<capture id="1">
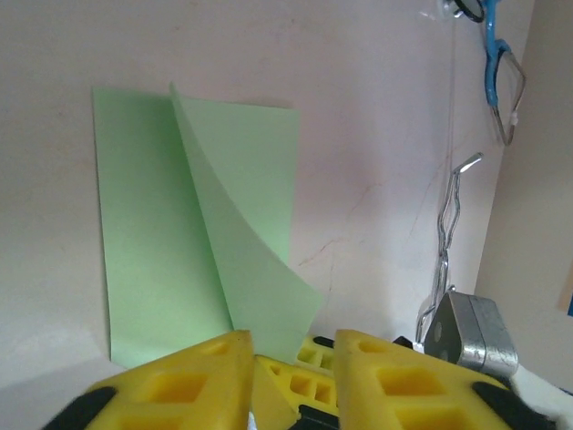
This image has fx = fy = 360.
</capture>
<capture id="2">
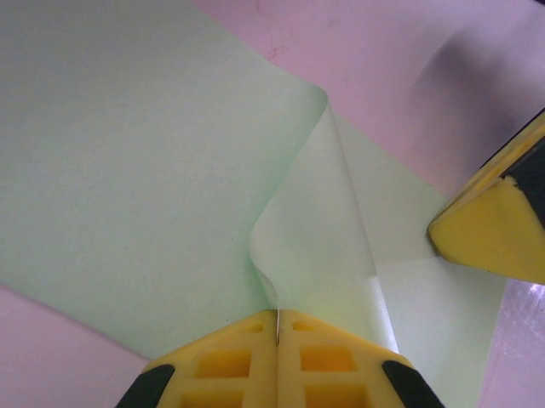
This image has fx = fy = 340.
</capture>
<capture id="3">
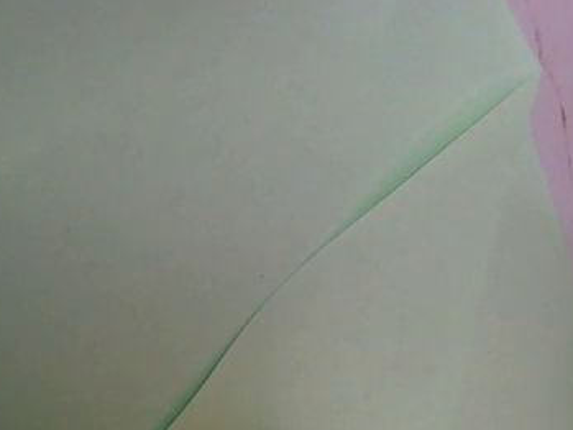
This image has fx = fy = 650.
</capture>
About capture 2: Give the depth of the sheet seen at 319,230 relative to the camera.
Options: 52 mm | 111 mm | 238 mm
111 mm
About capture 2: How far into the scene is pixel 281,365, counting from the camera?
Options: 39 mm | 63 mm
63 mm
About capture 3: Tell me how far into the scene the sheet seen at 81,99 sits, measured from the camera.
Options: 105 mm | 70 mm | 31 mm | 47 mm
70 mm
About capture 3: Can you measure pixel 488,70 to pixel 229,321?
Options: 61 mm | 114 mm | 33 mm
61 mm
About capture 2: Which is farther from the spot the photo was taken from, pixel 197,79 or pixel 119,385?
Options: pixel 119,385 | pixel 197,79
pixel 197,79
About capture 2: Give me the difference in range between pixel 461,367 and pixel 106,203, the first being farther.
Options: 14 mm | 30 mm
30 mm
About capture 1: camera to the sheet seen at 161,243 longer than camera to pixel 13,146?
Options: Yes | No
Yes
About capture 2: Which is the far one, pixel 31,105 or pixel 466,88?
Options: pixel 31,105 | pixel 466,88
pixel 466,88
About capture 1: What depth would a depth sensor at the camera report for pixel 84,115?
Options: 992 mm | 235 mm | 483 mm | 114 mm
114 mm
